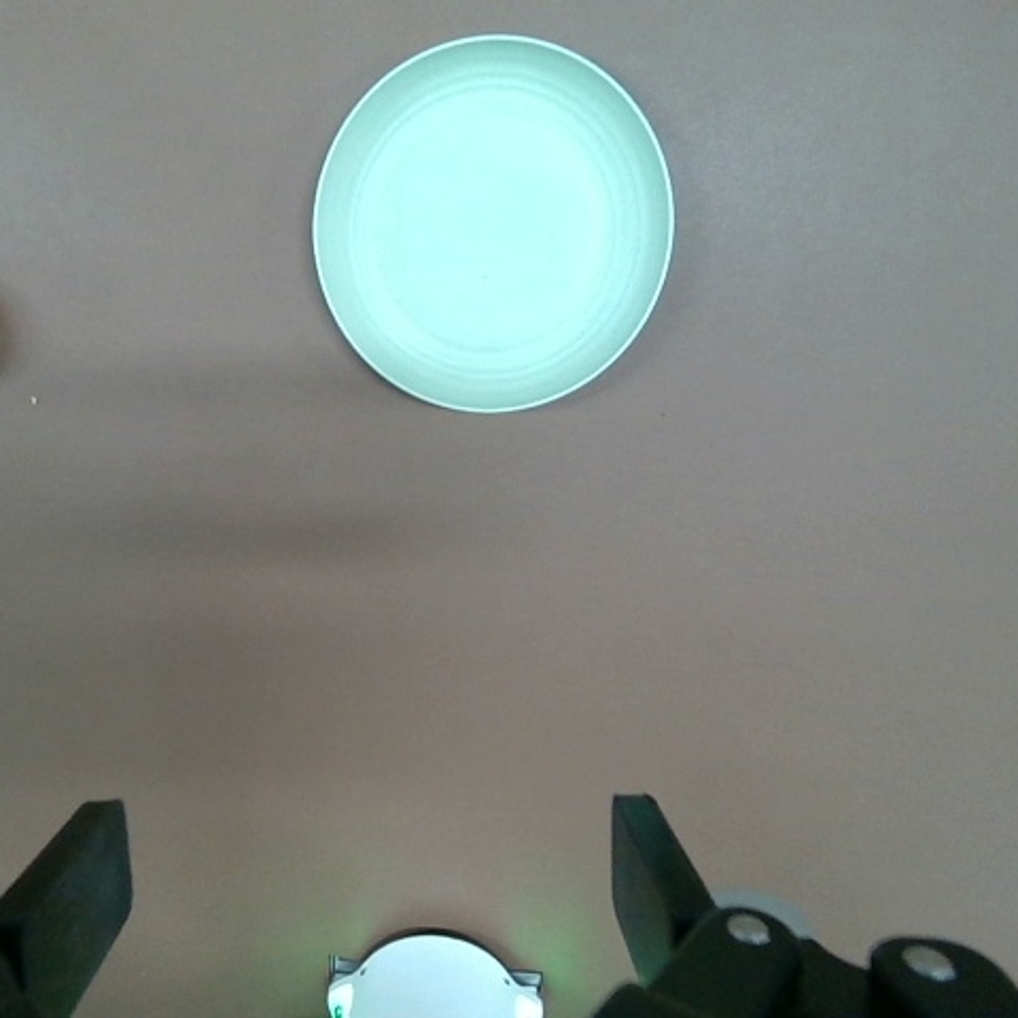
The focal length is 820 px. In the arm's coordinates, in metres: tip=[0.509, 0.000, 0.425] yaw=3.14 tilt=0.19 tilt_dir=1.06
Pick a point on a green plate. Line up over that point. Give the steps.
Green plate: at (493, 221)
Spot straight below the gripper: (460, 426)
Error right in the picture: about 0.021 m
Error up in the picture: about 0.135 m
Picture right, in the arm's axes = (cos(yaw), sin(yaw)) = (cos(3.14), sin(3.14)) = (-1.000, 0.002)
Picture up, in the arm's axes = (-sin(yaw), cos(yaw)) = (-0.002, -1.000)
Move = error right * picture right + error up * picture up = 0.021 * (-1.000, 0.002) + 0.135 * (-0.002, -1.000) = (-0.021, -0.135) m
New position = tip + move = (0.509, 0.000) + (-0.021, -0.135) = (0.488, -0.135) m
Length of the move = sqrt((-0.021)^2 + (-0.135)^2) = 0.137 m
Lined up to begin with (within 0.02 m)? 0.137 >= 0.02, so no
